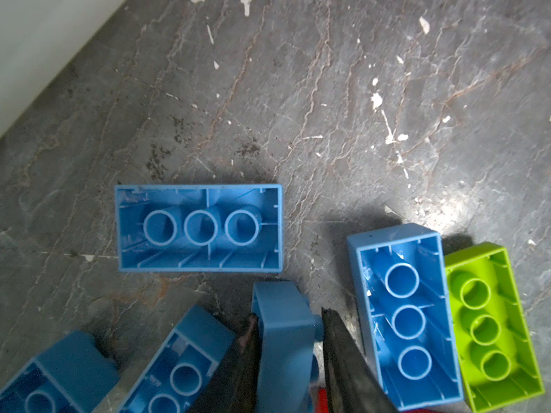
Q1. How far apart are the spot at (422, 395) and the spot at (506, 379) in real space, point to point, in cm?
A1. distance from the spot at (422, 395) to the spot at (506, 379) is roughly 4.8 cm

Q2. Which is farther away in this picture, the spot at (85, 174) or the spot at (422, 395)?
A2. Between the spot at (85, 174) and the spot at (422, 395), the object deeper in the scene is the spot at (85, 174).

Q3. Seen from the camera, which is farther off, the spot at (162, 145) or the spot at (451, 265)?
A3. Measured from the camera, the farther of the spot at (162, 145) and the spot at (451, 265) is the spot at (162, 145).

